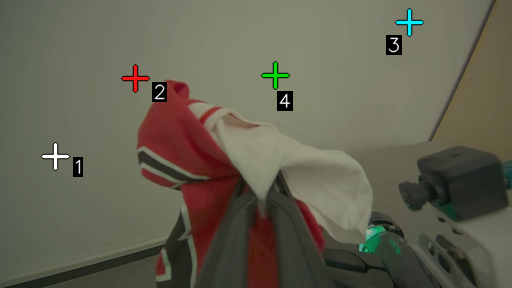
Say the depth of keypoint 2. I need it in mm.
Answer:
Approx. 424 millimetres.
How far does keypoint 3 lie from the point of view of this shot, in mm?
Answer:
Approx. 773 millimetres.
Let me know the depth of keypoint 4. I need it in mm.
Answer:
Approx. 592 millimetres.
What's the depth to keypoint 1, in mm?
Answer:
Approx. 404 millimetres.
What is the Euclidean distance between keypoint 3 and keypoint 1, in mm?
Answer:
Approx. 1264 millimetres.
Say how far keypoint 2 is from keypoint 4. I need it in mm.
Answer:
Approx. 373 millimetres.
